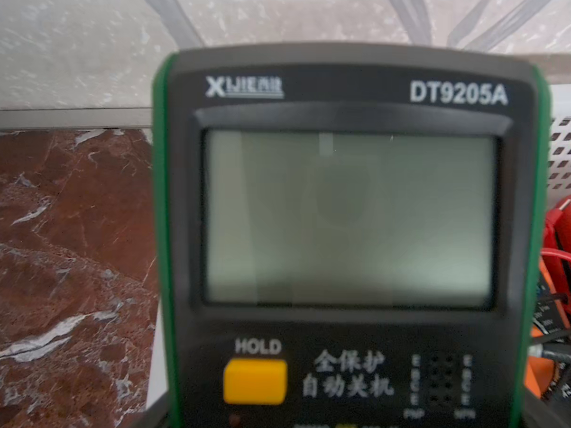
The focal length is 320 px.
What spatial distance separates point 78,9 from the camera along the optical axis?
0.904ft

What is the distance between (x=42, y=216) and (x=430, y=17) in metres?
0.38

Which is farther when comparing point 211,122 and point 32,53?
point 32,53

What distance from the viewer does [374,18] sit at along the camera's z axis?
0.24 metres

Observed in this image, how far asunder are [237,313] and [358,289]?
2.6cm

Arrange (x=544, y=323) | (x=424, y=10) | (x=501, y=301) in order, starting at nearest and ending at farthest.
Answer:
1. (x=501, y=301)
2. (x=544, y=323)
3. (x=424, y=10)

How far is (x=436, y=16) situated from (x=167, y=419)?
0.930 feet

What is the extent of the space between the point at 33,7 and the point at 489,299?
1.167 feet

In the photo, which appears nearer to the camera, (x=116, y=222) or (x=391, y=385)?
(x=391, y=385)

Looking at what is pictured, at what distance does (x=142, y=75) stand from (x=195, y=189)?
314 mm

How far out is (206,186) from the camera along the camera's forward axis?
0.231 ft

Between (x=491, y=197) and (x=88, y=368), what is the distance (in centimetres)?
32.4

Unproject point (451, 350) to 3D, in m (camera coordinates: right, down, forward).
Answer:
(0.035, 0.027, 0.063)

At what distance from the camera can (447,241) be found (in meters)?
0.06

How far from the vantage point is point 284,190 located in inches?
2.67

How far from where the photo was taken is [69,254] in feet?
1.06

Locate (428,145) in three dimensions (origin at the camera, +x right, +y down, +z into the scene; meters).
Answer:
(0.030, -0.013, 0.062)

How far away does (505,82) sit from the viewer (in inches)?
2.21

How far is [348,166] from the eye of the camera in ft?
0.21

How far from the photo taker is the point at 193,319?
7.1 cm

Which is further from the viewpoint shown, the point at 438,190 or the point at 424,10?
the point at 424,10

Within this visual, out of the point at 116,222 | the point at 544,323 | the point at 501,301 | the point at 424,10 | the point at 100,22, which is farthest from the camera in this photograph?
the point at 116,222

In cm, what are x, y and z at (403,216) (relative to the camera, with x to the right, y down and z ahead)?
(2.5, 0.1, 6.4)
